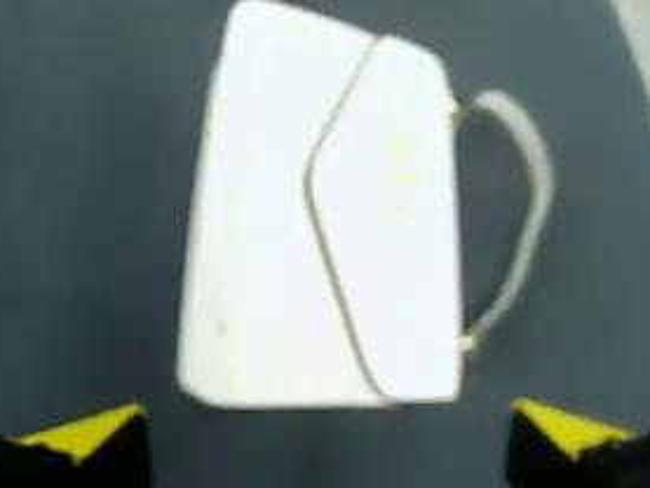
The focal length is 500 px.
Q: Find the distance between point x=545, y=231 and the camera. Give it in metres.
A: 0.336
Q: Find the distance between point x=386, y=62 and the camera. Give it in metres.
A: 0.260
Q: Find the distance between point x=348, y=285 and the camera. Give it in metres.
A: 0.220
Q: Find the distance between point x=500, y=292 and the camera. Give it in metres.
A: 0.312
